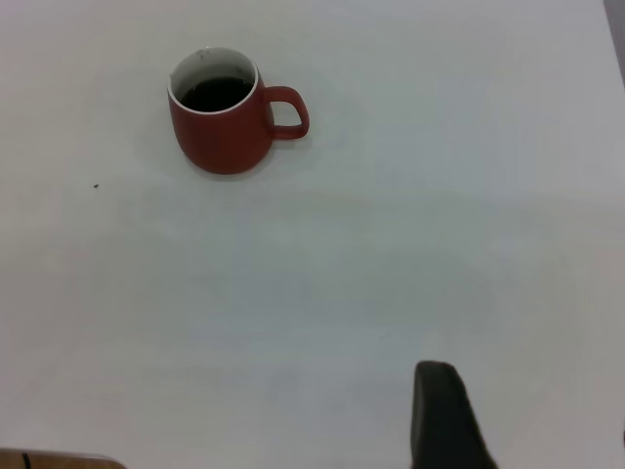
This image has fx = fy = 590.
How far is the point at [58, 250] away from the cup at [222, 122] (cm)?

18.9 cm.

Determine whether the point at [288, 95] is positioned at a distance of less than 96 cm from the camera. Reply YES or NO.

YES.

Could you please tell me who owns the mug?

Sorry, the photo can't show that.

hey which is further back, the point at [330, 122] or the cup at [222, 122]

The point at [330, 122].

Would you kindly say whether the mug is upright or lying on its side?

It is upright.

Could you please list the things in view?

A dark red mug, a pale tabletop, a black object at the bottom edge, and a brown patch in the bottom left corner.

